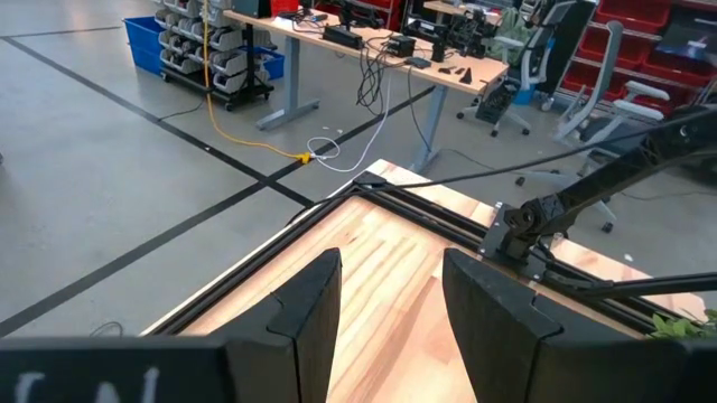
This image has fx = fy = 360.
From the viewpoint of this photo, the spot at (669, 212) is 2.77 meters away.
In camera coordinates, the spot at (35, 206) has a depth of 1.88 meters.
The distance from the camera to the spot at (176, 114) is 2.91 meters.
